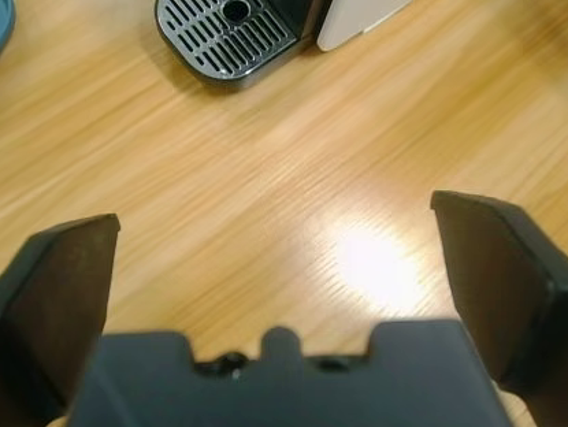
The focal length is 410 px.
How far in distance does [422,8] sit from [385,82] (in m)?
0.077

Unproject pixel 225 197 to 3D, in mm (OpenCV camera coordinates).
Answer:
(-41, -11, 285)

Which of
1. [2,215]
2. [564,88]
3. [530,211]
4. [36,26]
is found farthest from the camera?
[564,88]

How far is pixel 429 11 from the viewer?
0.351 meters

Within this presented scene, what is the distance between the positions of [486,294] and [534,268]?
17 mm

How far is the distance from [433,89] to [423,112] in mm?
22

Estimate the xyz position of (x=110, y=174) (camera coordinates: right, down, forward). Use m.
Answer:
(-0.117, -0.026, 0.273)

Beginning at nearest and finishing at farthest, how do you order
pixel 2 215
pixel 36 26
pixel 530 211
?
1. pixel 2 215
2. pixel 36 26
3. pixel 530 211

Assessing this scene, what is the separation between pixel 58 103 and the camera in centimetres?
27.7

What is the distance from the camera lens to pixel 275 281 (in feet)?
0.912

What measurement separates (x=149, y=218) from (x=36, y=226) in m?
0.071

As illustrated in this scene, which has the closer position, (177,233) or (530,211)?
(177,233)

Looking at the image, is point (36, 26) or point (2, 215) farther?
point (36, 26)

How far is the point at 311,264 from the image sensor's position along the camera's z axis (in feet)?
0.937

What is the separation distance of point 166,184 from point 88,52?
0.355 feet

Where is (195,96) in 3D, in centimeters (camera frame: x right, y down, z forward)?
(-6.4, -8.4, 29.7)

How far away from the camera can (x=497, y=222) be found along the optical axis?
9.2cm

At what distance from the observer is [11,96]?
27.2 centimetres

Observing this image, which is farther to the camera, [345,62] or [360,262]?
[345,62]

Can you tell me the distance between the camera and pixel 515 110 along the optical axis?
345 millimetres

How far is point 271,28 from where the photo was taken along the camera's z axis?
293 mm

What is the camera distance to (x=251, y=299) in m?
0.272

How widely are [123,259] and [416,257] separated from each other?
207mm
